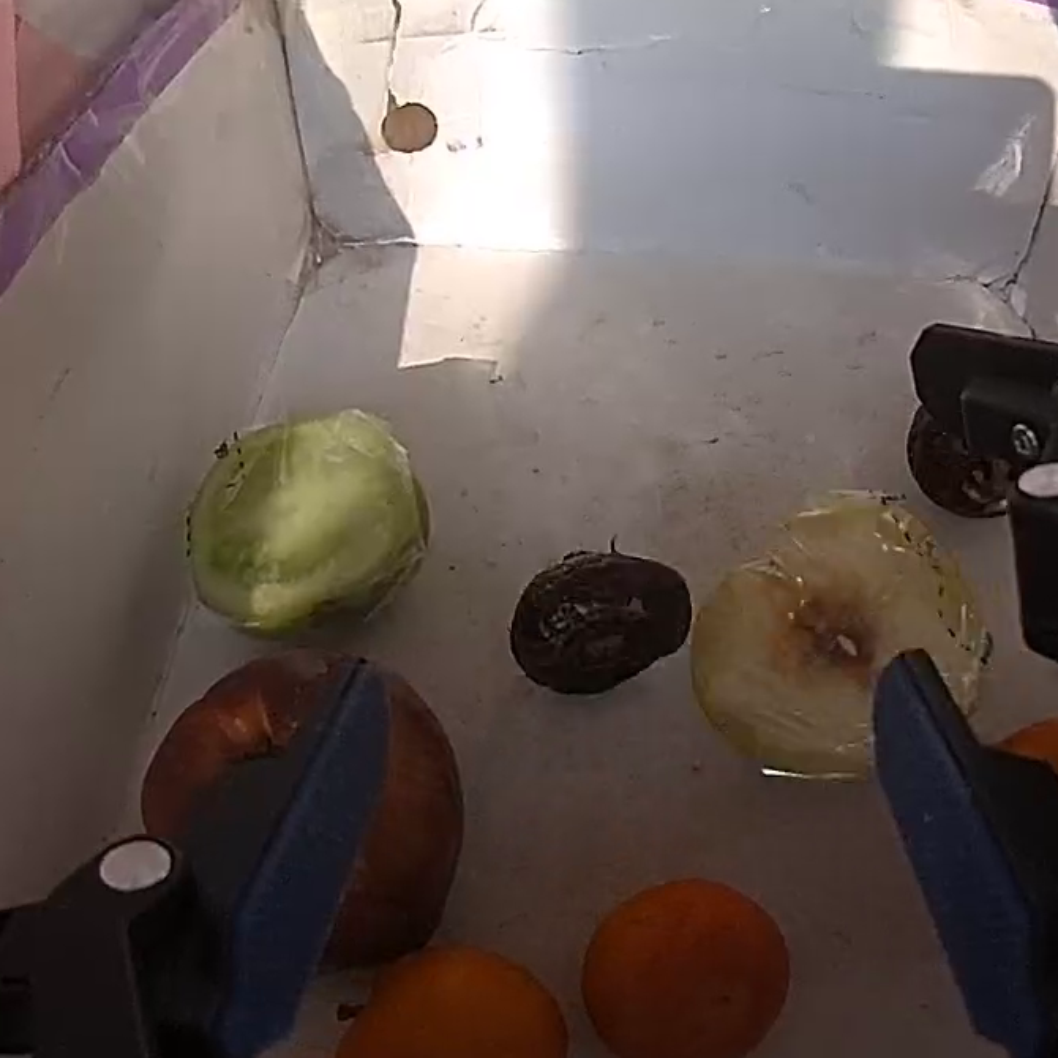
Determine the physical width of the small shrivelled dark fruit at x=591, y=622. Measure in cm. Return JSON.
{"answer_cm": 3.9}
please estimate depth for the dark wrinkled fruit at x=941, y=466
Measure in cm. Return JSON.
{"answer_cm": 25.0}
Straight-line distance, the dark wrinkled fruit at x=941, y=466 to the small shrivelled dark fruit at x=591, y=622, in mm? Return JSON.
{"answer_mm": 108}
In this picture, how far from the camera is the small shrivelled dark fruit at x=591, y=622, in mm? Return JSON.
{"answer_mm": 200}
